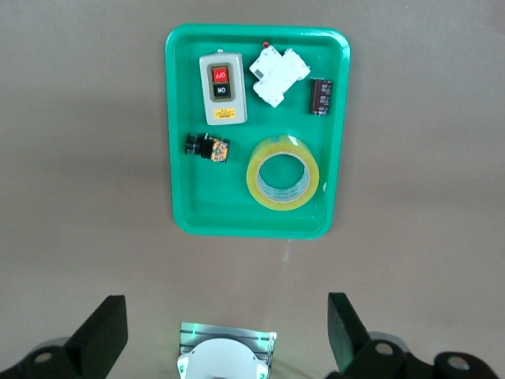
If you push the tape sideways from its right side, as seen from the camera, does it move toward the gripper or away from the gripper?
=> Toward the gripper.
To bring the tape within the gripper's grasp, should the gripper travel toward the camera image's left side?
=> No.
